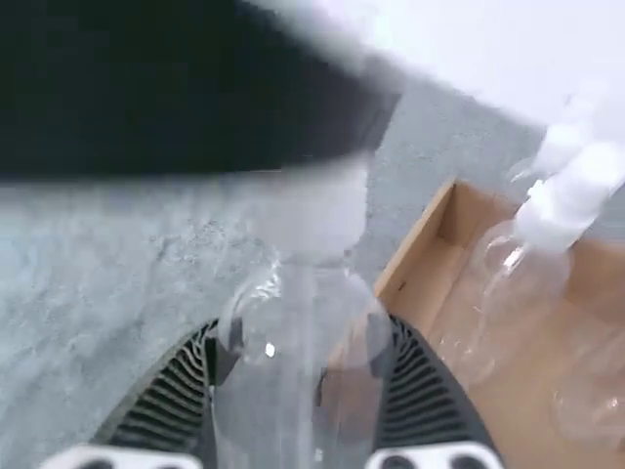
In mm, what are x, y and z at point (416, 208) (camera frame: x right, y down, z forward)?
(73, -21, 337)

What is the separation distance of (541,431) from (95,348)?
0.246 meters

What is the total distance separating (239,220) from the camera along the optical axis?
313 mm

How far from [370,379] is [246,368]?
29mm

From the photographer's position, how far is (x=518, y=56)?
420mm

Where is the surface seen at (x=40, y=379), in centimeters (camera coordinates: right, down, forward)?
(-14.8, 7.6, 23.2)

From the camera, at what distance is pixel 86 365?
23.8 cm

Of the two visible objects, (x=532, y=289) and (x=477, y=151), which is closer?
(x=532, y=289)

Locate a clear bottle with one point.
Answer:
(292,332)

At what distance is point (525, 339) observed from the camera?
270 millimetres

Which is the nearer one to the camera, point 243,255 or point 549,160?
point 549,160

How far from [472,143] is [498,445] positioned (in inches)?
10.32

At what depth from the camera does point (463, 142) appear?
0.401 metres

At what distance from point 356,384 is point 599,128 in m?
0.168

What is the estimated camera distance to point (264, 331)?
4.21 inches

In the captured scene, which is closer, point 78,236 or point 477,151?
point 78,236

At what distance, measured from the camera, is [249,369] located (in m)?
0.103

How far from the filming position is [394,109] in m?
0.423
